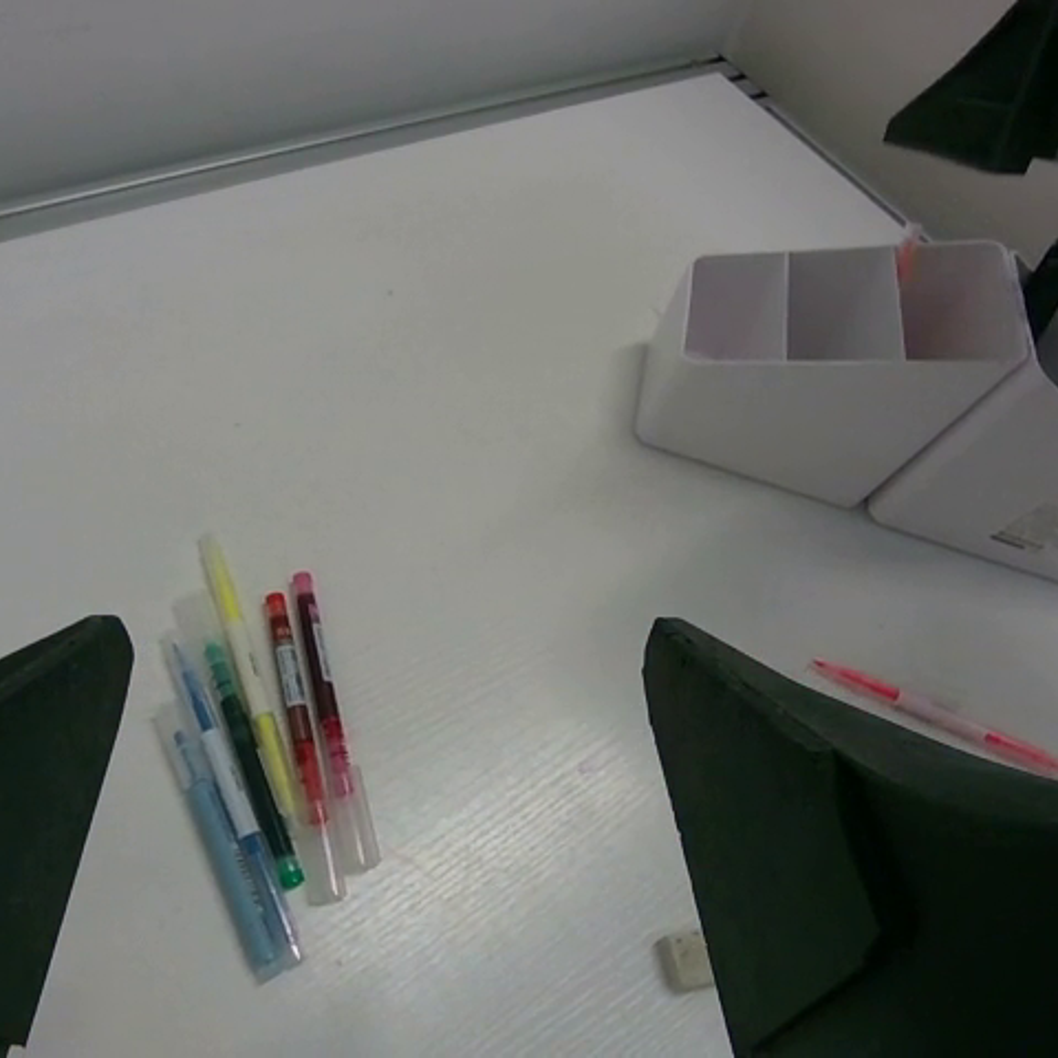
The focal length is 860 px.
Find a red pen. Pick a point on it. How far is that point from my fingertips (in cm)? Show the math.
Where the fingertips would meet: pixel (382, 634), depth: about 14.9 cm
Red pen: pixel (325, 876), depth: about 35.1 cm
Ahead = object depth - fingertip depth = 35.1 - 14.9 = 20.2 cm
Right of the fingertips: about -3.1 cm
Down from the fingertips: about 12.1 cm
Straight-line distance = sqrt(ahead^2 + right^2 + down^2) = sqrt(20.2^2 + (-3.1)^2 + 12.1^2) = 23.7 cm
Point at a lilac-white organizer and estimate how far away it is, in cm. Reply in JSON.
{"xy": [803, 373], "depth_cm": 43.4}
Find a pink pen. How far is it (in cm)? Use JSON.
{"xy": [922, 706], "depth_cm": 43.9}
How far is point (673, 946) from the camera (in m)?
0.353
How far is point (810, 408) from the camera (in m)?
0.452
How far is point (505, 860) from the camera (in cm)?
36.8
